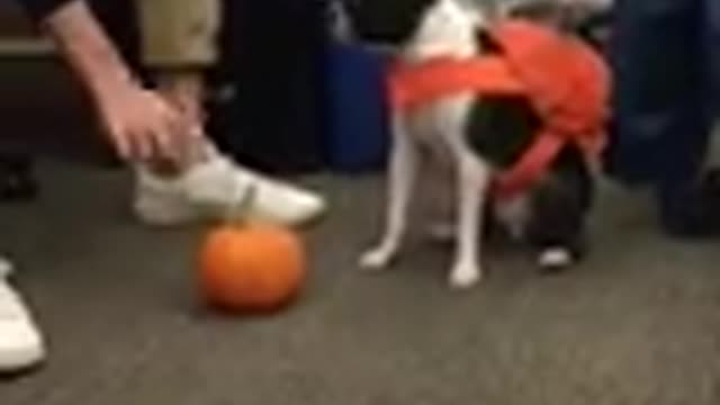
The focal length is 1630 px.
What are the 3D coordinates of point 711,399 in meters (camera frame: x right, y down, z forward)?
(0.33, 0.19, 1.55)

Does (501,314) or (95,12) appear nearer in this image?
(501,314)

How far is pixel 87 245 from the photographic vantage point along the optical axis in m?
2.04

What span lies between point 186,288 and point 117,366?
0.24m

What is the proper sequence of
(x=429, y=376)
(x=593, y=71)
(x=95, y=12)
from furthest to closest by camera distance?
(x=95, y=12), (x=593, y=71), (x=429, y=376)

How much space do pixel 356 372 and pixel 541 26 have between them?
0.56 metres

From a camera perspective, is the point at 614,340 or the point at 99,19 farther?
the point at 99,19

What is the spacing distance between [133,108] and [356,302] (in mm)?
396

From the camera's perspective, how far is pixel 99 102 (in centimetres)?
161

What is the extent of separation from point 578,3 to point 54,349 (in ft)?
2.79

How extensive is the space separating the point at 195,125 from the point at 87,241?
200mm

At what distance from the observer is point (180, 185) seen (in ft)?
6.90

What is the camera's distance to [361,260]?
6.39 ft

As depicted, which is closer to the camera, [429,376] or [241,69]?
[429,376]

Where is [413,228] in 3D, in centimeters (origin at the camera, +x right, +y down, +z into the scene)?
(7, 3, 206)

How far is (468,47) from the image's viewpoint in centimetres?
187

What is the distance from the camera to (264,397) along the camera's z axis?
5.11 feet

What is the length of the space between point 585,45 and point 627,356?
1.68ft

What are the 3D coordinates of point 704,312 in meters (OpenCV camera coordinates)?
(0.38, 0.12, 1.78)

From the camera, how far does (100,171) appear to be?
7.76ft

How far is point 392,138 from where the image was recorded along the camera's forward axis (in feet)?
6.96

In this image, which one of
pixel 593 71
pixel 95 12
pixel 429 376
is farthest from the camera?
pixel 95 12

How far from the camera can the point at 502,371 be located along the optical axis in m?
1.62
